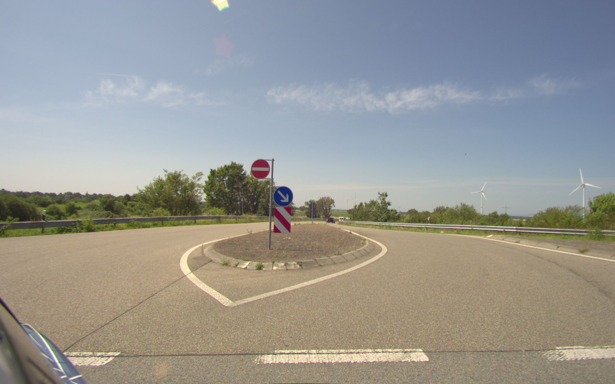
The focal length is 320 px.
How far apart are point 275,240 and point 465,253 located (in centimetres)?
644

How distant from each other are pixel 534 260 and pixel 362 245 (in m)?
4.66

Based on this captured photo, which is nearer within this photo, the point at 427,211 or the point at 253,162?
the point at 253,162

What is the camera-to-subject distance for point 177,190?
3118 cm

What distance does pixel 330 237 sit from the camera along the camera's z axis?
42.1 ft

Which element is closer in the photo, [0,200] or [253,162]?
[253,162]

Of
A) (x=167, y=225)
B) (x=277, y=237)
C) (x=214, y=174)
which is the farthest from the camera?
(x=214, y=174)

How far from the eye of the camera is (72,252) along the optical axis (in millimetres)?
9397

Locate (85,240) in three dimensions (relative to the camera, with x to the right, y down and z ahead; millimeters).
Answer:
(-8438, 1879, 12394)

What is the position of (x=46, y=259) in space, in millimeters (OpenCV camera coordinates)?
(-6551, 1709, 8158)

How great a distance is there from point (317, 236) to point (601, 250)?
926 centimetres

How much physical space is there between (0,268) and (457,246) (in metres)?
13.0

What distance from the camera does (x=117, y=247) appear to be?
10.6 metres

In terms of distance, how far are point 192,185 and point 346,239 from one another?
85.2 ft

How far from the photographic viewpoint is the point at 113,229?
18.0 metres

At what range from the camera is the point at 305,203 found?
9.12 m

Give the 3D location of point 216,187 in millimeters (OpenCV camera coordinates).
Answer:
(-11654, -423, 43060)

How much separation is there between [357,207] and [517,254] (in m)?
54.8

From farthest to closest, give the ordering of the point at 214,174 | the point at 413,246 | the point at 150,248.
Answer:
the point at 214,174 → the point at 413,246 → the point at 150,248

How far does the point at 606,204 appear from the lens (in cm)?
6331

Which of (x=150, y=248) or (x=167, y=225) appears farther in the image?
(x=167, y=225)

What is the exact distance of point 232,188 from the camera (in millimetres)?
44039

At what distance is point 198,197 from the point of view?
117 ft
